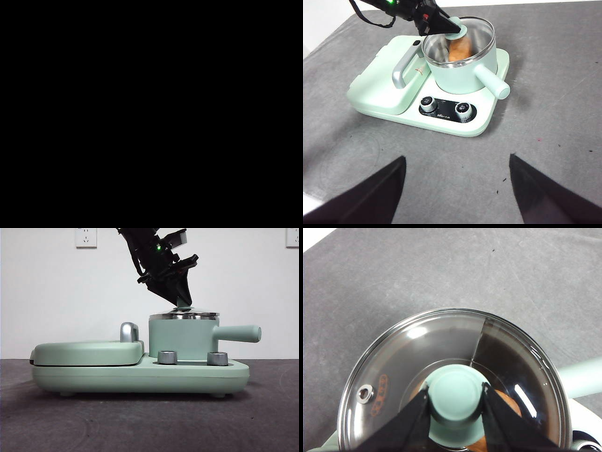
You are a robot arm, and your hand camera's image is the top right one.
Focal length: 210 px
Prompt: At what distance from the camera does the potato near 460,48 appear? Reply in plain English.
Response: 44.1 centimetres, roughly.

Prompt: How far is the steamer near 460,76 to the potato near 460,48? Reply in plain English.
Response: Approximately 6.0 centimetres.

Prompt: what is distance of pixel 365,62 to the camera
Reply in plain English.
Response: Around 75.3 centimetres.

Prompt: Camera-to-steamer near 460,76 range? Reply in plain English.
Response: Its depth is about 43.3 centimetres.

Prompt: From where this photo was taken, how far away is pixel 385,53? Reply in plain English.
Response: Pixel 385,53 sits about 59.3 centimetres away.

